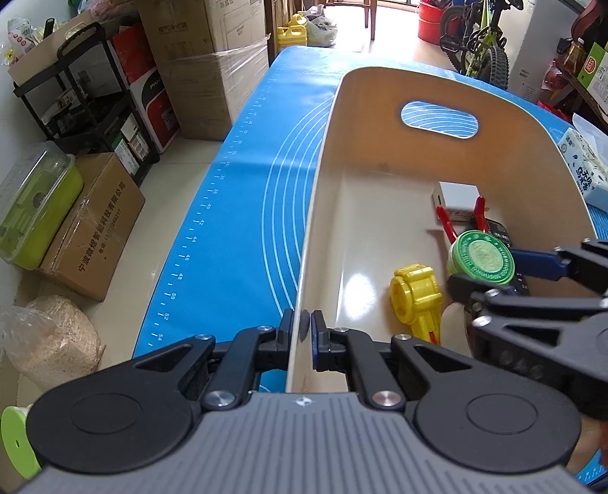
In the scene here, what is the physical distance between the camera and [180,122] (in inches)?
36.44

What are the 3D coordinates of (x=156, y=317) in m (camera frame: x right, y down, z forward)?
(-0.129, 0.060, 0.220)

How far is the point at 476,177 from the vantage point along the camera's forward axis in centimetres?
25.9

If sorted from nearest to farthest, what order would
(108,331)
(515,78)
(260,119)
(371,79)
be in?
(371,79)
(260,119)
(108,331)
(515,78)

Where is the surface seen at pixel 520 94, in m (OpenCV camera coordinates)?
(1.106, -0.785, 0.965)

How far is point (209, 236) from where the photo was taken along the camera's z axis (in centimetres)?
25.8

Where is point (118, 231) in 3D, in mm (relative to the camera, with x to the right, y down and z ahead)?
(-559, -52, 725)

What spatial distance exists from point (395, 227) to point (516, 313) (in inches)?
6.51

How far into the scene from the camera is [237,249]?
0.822 ft

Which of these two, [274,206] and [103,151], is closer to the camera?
[274,206]

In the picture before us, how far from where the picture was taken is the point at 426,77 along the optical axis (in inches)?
7.72

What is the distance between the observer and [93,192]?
1.974ft

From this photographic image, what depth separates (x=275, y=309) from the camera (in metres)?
0.224

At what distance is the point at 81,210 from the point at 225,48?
609mm

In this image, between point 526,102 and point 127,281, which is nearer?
point 526,102

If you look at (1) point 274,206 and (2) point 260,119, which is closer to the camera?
(1) point 274,206

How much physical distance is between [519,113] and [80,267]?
90.6 cm

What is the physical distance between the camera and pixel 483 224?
0.712 ft

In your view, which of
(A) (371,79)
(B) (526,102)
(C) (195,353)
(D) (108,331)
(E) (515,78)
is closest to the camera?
(C) (195,353)

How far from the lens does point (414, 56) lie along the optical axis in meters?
1.362

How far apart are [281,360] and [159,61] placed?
97.1 centimetres

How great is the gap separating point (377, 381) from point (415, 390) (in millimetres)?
12

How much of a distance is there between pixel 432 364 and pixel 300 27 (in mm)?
1491
